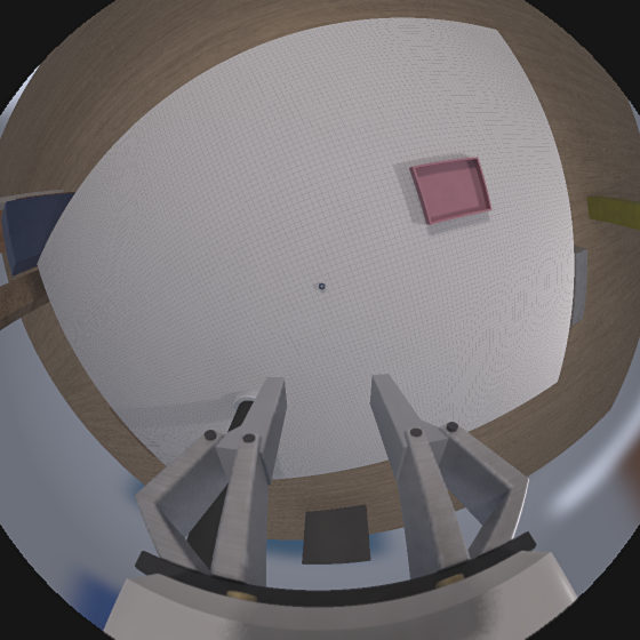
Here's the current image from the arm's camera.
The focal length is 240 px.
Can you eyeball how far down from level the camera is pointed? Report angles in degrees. Approx. 66 degrees
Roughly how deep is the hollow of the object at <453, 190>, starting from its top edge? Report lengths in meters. Approx. 0.012 m
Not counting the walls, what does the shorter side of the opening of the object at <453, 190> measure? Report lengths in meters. Approx. 0.089 m
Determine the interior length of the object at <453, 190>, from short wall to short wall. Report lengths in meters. Approx. 0.124 m
